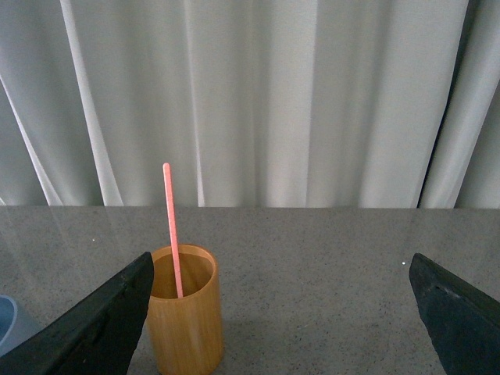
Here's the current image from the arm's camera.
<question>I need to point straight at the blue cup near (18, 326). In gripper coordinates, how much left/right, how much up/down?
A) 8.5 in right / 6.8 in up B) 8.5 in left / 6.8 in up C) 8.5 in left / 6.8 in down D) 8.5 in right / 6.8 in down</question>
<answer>C)</answer>
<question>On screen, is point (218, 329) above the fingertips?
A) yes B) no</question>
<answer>B)</answer>
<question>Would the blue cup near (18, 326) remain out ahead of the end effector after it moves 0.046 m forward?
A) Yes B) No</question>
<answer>A)</answer>
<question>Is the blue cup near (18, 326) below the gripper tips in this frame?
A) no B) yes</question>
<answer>B)</answer>
